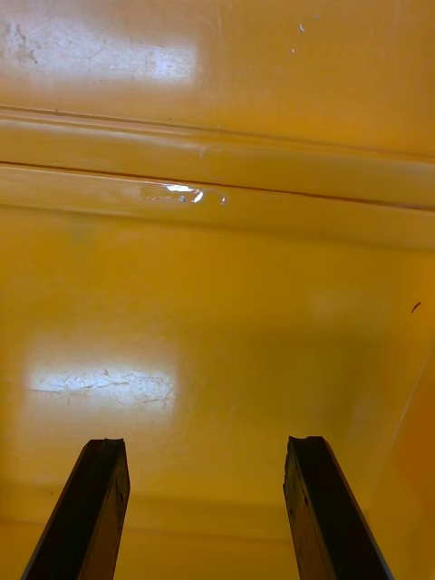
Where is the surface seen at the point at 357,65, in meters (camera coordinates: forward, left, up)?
(0.172, -0.072, 0.105)

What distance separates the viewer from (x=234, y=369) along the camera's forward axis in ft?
0.762

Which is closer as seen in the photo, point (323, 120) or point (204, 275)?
point (323, 120)

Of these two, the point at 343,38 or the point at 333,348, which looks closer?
the point at 343,38

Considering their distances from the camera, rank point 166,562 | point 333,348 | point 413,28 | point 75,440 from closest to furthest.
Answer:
point 413,28
point 333,348
point 75,440
point 166,562

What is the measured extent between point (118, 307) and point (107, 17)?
150 millimetres

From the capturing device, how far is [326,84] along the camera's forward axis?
17.5 centimetres

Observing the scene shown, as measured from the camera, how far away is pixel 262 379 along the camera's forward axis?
0.770ft

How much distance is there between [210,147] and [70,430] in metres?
0.212

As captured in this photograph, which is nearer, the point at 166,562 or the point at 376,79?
the point at 376,79

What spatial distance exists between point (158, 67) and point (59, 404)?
21.7cm

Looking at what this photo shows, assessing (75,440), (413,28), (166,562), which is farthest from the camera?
(166,562)

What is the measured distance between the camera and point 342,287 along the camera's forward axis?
0.212 m

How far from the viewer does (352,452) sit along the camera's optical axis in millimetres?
256

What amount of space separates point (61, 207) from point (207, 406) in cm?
15.7

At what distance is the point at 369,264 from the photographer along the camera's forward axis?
8.14 inches

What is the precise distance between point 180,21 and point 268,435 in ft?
0.830

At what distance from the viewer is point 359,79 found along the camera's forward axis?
17.4cm

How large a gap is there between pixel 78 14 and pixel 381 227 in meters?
0.187

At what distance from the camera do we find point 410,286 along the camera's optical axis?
0.211m

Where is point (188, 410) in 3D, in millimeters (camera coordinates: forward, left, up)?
(244, 14, -89)

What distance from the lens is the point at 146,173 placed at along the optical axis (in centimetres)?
18.7

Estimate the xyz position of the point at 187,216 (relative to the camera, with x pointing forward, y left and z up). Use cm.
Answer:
(19.6, 1.2, 3.6)
